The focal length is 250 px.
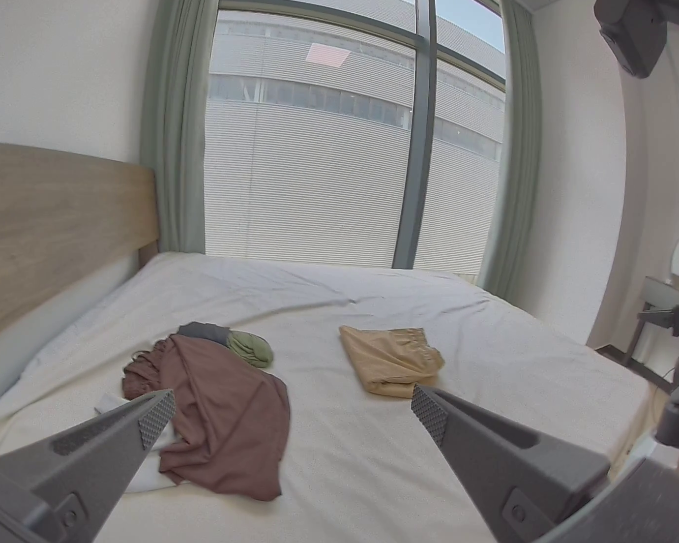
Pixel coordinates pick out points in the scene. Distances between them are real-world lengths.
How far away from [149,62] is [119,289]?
123.5 centimetres

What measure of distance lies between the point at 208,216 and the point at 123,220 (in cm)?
59.6

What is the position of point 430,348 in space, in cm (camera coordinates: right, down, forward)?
(24.1, 19.9, 64.8)

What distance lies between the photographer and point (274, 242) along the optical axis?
1549mm

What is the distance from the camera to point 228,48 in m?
1.12

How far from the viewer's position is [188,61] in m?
0.93

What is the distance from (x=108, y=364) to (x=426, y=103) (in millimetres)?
2064

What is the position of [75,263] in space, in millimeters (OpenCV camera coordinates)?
(-767, -20, 498)

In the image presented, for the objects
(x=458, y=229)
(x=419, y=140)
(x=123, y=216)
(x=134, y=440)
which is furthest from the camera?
(x=458, y=229)

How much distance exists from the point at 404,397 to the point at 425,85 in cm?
186.7

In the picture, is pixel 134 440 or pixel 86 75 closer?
pixel 134 440

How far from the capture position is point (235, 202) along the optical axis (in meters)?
1.40

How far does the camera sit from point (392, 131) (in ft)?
5.33

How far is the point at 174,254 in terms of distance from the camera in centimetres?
120.2

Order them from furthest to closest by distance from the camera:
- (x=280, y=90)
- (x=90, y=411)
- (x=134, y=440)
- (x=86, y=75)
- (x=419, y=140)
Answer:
1. (x=419, y=140)
2. (x=280, y=90)
3. (x=86, y=75)
4. (x=90, y=411)
5. (x=134, y=440)

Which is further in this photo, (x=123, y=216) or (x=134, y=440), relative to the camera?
(x=123, y=216)

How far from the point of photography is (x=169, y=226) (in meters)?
1.19

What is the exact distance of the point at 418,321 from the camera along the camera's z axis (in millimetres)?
954

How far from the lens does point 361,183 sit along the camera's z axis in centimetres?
165.5

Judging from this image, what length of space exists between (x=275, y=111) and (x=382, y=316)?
129.9cm

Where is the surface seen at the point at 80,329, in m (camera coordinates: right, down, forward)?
(-0.678, 0.166, 0.452)

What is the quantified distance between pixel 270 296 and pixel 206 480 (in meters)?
0.72

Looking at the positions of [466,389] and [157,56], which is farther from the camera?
[157,56]
